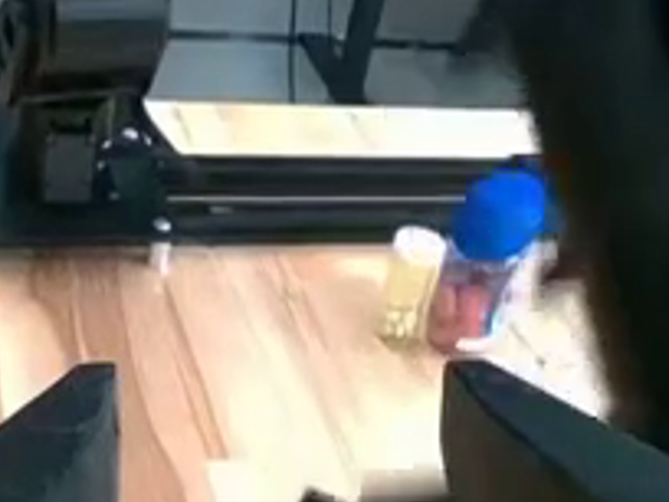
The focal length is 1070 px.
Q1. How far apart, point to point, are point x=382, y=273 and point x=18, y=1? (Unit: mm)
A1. 260

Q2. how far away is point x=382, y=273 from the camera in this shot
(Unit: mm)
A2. 635

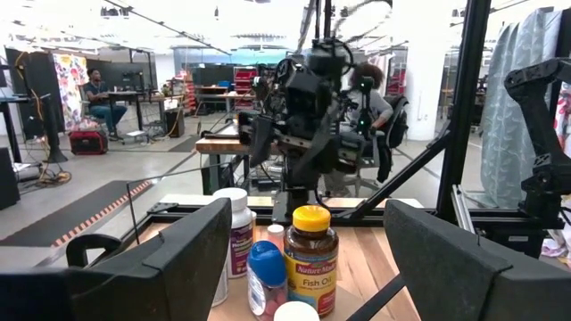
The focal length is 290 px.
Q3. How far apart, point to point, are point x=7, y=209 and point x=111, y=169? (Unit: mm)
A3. 1234

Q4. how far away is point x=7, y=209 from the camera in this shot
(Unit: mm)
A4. 2636

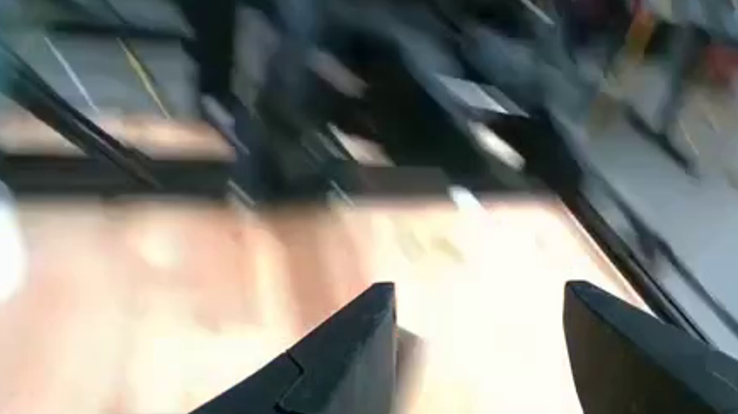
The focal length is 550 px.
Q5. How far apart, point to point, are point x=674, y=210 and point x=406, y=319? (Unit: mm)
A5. 2406

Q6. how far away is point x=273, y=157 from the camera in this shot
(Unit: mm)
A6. 595

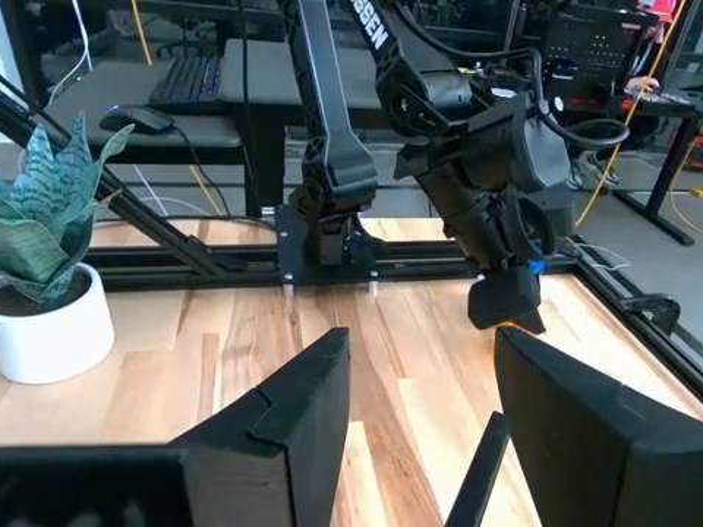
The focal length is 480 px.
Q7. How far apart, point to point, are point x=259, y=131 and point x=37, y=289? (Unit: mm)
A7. 543

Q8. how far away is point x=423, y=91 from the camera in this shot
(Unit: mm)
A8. 405

